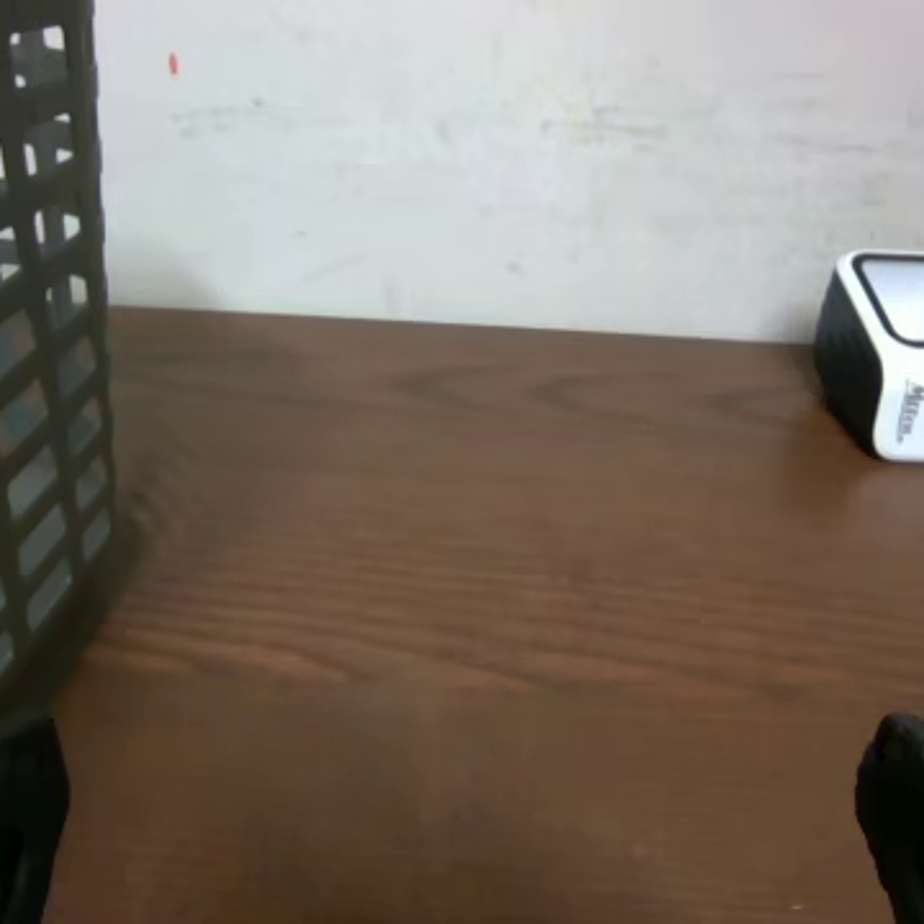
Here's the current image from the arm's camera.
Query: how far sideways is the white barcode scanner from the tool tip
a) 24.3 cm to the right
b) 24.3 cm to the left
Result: a)
